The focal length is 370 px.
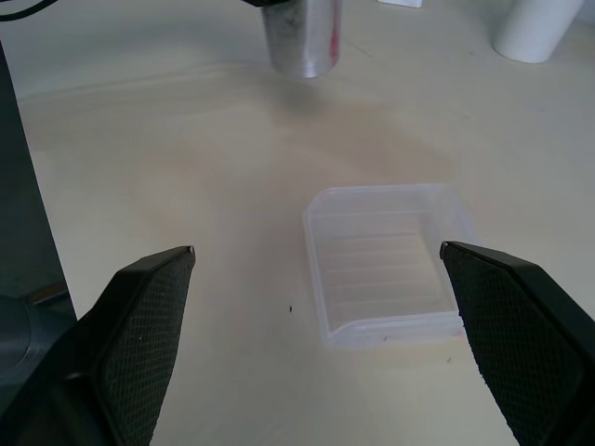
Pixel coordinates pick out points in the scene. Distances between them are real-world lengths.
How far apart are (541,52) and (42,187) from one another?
57.8cm

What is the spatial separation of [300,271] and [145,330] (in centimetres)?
19.3

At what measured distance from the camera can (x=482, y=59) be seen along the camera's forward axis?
19.10 inches

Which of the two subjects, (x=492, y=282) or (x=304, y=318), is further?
(x=304, y=318)

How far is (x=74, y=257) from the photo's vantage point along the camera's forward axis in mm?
267

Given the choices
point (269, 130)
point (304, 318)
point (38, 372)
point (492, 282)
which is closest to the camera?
point (38, 372)

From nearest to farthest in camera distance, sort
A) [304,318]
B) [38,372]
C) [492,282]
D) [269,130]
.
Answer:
[38,372]
[492,282]
[304,318]
[269,130]

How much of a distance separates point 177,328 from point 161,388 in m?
0.016

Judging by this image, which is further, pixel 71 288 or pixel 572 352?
pixel 71 288

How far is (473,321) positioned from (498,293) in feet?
0.043

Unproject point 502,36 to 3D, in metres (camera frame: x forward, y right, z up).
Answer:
(0.475, 0.276, 0.245)

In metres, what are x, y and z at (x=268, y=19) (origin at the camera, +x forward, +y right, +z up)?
(0.257, -0.017, 0.145)

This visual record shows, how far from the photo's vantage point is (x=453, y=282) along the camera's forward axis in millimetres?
98

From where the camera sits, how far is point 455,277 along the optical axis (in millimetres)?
97

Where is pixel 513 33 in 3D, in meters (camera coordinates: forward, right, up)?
(0.459, 0.281, 0.241)

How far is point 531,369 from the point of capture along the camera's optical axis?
66 mm

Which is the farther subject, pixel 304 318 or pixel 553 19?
pixel 553 19

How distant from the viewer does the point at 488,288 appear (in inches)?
3.15

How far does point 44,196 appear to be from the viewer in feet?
0.985

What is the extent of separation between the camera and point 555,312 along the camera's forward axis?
0.063 meters

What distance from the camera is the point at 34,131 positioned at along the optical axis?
34.5cm

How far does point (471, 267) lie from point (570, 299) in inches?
0.93

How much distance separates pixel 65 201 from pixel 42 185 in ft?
0.103
